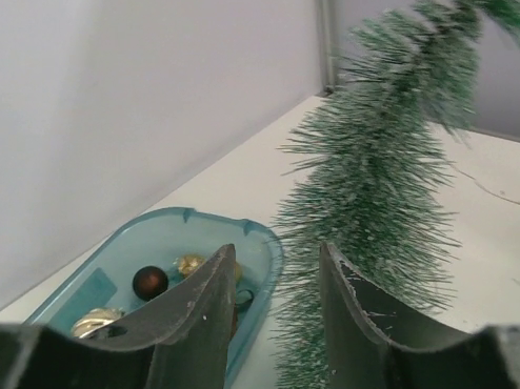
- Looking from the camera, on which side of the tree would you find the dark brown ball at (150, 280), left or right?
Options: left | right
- left
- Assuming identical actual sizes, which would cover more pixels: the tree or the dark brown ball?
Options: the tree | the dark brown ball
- the tree
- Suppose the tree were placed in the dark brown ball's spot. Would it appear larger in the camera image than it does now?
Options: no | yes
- no
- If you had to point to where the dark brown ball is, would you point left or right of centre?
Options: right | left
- left
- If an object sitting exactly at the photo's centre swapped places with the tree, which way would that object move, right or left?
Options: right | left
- right
